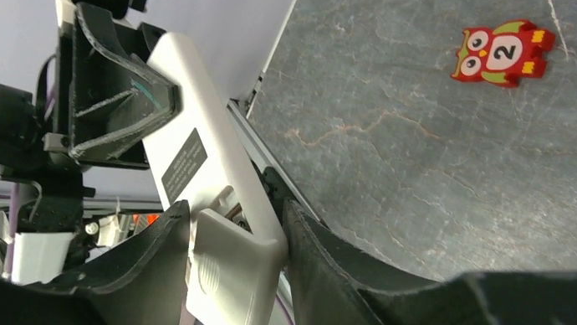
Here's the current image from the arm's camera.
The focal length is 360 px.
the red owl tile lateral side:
Right
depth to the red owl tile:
31.5 centimetres
